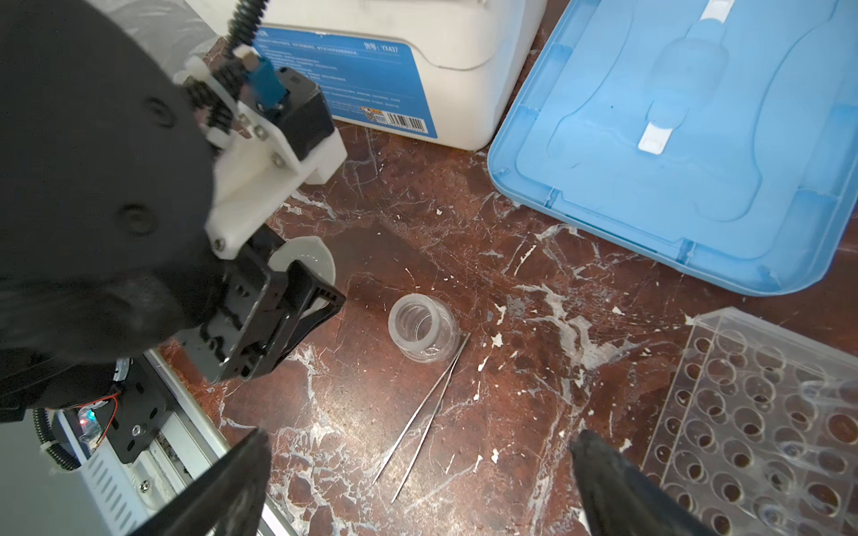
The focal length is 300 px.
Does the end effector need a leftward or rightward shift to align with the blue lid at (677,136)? It's right for the blue lid at (677,136).
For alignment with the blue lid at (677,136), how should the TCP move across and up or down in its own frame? It's 22.4cm right and 6.7cm up.
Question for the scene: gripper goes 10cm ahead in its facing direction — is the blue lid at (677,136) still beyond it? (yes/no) yes
